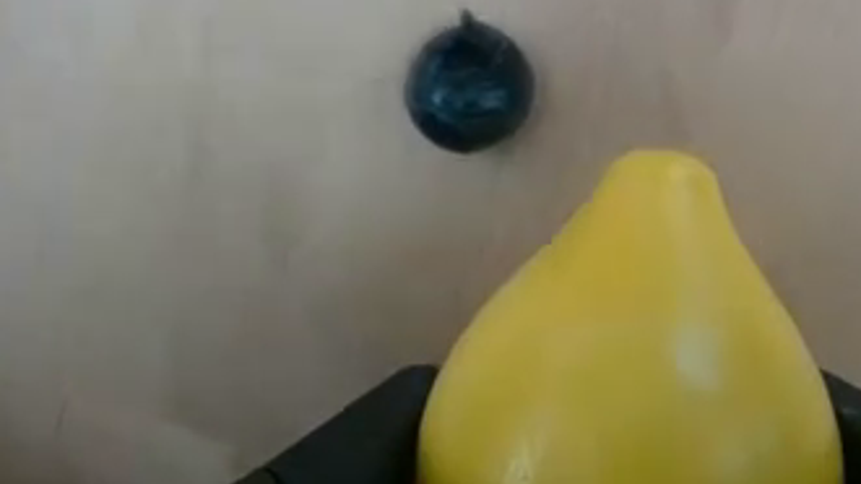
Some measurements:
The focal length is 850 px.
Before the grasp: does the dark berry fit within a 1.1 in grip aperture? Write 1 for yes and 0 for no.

1

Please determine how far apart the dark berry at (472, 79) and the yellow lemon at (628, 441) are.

1.8 in

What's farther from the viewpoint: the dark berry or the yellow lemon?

the dark berry

